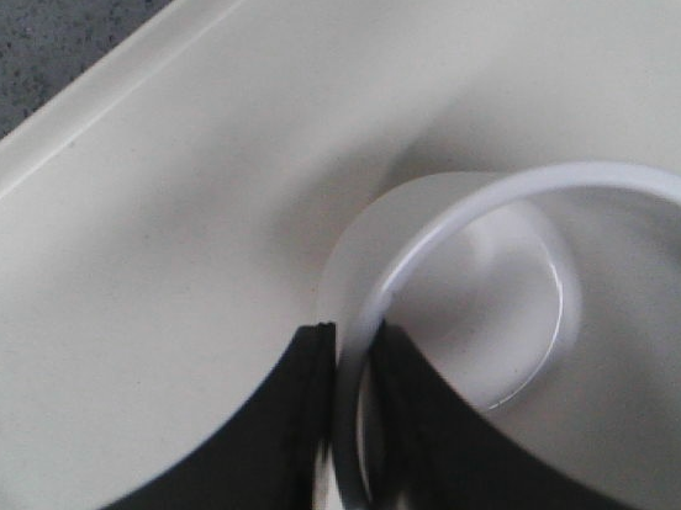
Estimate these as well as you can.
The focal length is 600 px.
Give me the depth of point x=91, y=72. Answer in cm. Tell me briefly. -> 19.2 centimeters.
Give me the depth of point x=447, y=453. Answer in cm. Tell me briefly. -> 7.4 centimeters.
Give me the depth of point x=180, y=169. Answer in cm. Tell me briefly. -> 20.4 centimeters.
Give me the depth of point x=258, y=93. Answer in cm. Tell me briefly. -> 20.3 centimeters.
Give me the depth of point x=251, y=27. Answer in cm. Tell me briefly. -> 20.3 centimeters.
